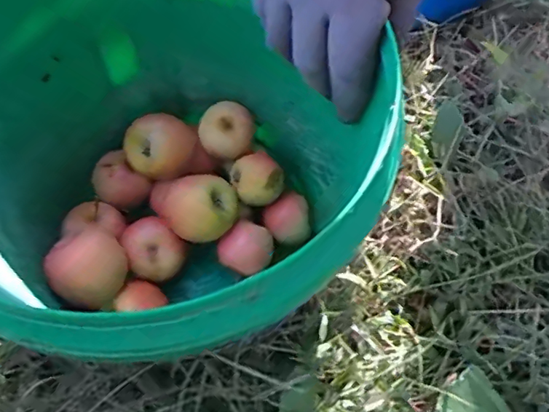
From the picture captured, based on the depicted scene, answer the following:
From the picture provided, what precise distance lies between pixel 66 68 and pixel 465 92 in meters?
0.385

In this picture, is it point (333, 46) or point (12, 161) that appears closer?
point (333, 46)

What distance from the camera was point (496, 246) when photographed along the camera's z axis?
446 mm

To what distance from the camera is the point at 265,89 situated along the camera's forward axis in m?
0.421

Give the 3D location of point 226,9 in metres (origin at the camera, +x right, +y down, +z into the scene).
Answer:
(-0.035, -0.143, 0.369)

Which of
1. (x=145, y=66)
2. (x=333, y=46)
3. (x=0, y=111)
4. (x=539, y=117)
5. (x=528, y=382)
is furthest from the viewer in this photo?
(x=539, y=117)

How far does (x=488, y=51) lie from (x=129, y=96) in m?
0.366

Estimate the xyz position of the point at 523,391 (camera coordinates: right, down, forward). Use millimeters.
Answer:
(188, 140, 383)

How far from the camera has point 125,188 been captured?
17.93 inches

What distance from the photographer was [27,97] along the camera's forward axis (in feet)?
1.208

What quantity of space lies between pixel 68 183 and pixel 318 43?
0.874 feet

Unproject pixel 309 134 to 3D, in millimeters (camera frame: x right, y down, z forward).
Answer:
(29, -58, 410)

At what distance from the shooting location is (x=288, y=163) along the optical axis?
1.571 ft

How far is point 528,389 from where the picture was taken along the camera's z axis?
381 mm

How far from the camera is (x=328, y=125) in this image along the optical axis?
0.374m

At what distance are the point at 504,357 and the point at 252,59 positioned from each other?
1.007ft

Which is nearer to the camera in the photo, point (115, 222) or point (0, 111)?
point (0, 111)

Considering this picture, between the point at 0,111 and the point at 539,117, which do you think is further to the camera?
the point at 539,117

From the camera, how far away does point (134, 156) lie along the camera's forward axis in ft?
1.406

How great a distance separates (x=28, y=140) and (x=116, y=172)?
0.083 meters

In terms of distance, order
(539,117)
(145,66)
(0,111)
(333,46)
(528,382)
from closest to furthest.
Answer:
(333,46) → (0,111) → (528,382) → (145,66) → (539,117)

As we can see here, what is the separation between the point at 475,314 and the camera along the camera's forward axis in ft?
1.396

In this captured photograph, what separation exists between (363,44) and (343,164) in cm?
11.9
